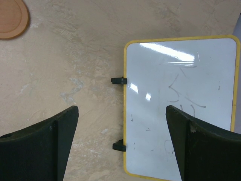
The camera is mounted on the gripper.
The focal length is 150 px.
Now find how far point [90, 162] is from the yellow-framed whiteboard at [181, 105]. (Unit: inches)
It's about 9.3 inches.
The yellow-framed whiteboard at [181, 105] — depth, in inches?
The yellow-framed whiteboard at [181, 105] sits about 11.5 inches away.
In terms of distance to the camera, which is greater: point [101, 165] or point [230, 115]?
Point [101, 165] lies farther out.
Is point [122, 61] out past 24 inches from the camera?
No.
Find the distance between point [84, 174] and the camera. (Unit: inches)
13.3 inches from the camera.
